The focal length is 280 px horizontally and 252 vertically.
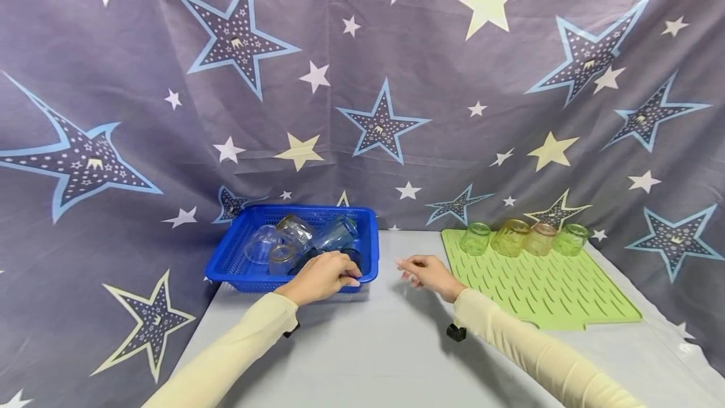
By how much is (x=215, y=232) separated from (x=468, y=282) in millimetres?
611

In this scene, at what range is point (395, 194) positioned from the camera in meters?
0.712

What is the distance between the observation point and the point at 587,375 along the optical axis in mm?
343

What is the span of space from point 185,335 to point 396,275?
45.7cm

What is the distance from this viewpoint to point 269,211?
758 millimetres

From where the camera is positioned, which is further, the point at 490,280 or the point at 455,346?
the point at 490,280

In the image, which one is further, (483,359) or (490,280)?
(490,280)

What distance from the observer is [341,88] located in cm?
56.4

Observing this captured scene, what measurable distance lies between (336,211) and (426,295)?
1.094 feet

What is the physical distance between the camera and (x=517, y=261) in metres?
0.748

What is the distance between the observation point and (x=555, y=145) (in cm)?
65.9

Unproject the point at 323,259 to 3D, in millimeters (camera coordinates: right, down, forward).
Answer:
(-84, 108, 482)

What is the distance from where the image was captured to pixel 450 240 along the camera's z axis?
2.645 ft

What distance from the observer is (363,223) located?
2.475 feet

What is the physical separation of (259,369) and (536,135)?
79.4cm

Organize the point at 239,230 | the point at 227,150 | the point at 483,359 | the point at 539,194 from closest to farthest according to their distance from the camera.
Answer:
the point at 483,359 < the point at 227,150 < the point at 239,230 < the point at 539,194

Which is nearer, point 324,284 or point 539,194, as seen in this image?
point 324,284

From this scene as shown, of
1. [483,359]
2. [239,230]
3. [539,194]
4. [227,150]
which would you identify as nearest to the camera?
[483,359]

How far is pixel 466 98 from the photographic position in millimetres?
530

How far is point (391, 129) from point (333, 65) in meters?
0.178

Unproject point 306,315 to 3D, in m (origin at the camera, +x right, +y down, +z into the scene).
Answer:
(-0.138, 0.263, 0.588)

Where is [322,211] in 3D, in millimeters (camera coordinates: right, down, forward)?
(-136, 24, 766)

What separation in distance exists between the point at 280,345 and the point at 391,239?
40.0 centimetres
